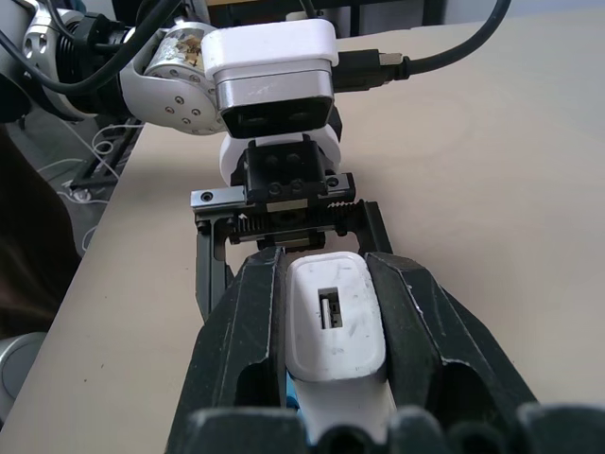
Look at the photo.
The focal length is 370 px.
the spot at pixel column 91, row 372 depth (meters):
0.167
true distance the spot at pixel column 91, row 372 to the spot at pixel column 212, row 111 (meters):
0.155
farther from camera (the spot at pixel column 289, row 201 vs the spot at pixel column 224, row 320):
spot at pixel column 289, row 201
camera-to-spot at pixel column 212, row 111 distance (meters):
0.228
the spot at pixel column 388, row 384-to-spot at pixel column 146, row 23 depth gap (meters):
0.063
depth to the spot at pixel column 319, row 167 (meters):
0.169
